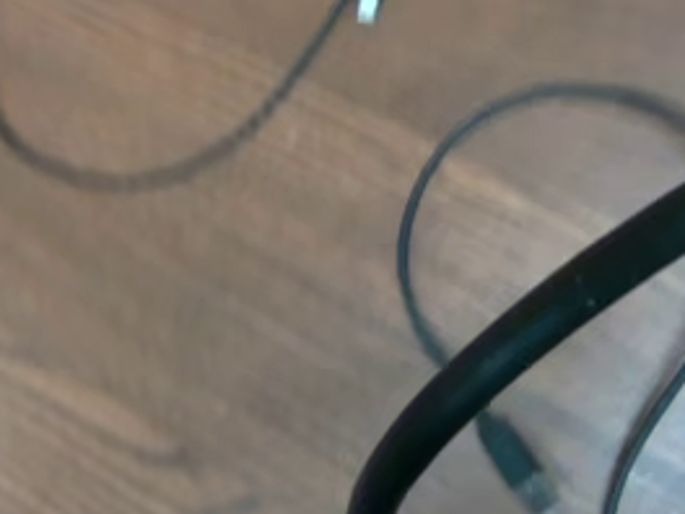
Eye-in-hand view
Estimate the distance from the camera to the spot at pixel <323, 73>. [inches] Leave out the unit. 14.6
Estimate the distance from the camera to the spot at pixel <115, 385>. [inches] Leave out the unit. 14.4
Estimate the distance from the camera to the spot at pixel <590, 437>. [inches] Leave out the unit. 12.3
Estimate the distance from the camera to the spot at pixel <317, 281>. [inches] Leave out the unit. 13.8
